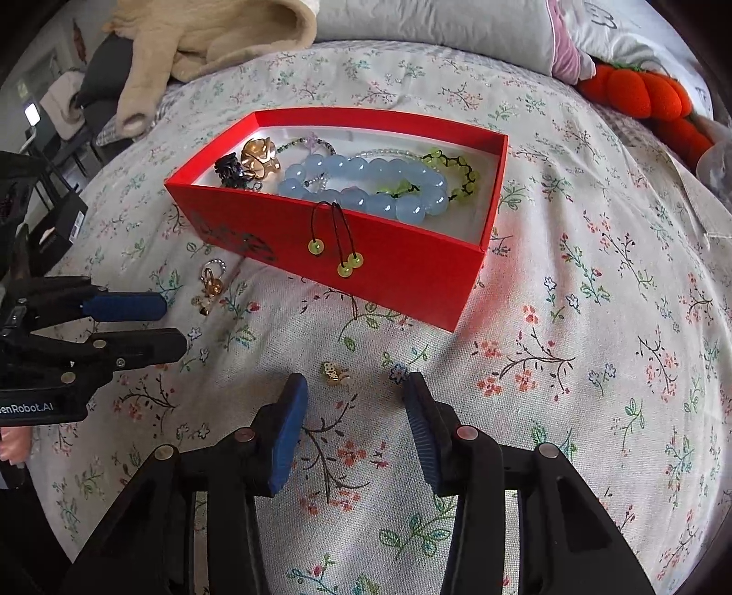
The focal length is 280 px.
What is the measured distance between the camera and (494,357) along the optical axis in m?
0.12

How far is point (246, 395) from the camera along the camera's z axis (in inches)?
4.53

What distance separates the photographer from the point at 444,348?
120 mm

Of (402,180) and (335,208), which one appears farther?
(402,180)

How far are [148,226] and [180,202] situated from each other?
0.313 feet

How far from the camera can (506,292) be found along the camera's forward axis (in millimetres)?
132

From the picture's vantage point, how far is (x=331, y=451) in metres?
0.10

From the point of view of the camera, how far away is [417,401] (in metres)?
0.09

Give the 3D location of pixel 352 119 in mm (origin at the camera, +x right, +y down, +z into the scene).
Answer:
(-3, -116, 144)

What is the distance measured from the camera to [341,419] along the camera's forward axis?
0.11 meters

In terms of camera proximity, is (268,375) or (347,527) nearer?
(347,527)

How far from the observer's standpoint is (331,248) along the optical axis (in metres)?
0.10

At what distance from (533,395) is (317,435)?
0.10m

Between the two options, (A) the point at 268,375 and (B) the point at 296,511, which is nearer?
(B) the point at 296,511

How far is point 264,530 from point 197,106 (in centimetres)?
67.6

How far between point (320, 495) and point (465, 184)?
0.15 meters

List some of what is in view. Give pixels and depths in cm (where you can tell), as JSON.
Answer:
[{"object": "grey pillow", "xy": [435, 27]}, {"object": "orange plush", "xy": [641, 95]}, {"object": "beige garment", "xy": [206, 41]}, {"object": "green bead bracelet", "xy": [451, 171]}, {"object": "single gold earring", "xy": [335, 372], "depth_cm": 12.1}]

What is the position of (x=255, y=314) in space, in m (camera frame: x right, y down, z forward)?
(-0.052, 0.002, 0.137)
